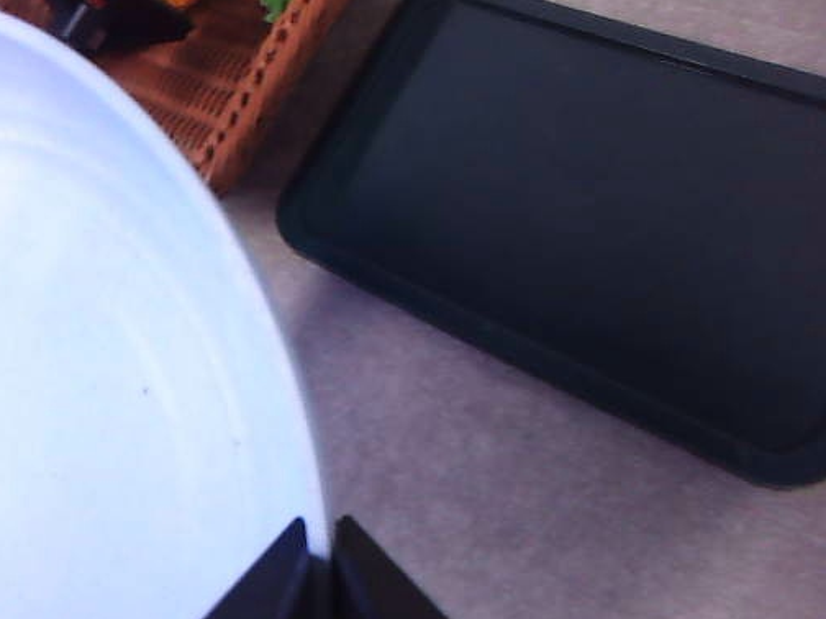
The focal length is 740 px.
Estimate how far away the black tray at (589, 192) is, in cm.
33.0
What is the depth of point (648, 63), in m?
0.33
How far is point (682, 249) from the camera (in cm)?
30.6
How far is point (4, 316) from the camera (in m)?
0.16
